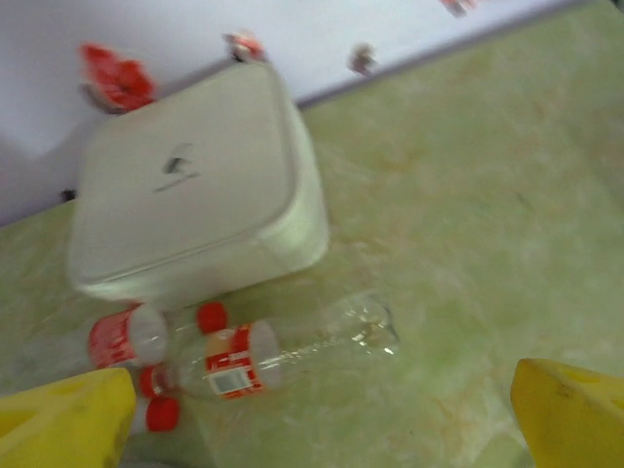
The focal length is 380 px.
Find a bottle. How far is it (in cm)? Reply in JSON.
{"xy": [252, 358], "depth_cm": 31.0}
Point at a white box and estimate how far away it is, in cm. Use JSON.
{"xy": [200, 207], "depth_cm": 35.7}
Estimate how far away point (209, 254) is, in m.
0.338
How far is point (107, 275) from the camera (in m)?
0.357
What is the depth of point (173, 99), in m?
0.443
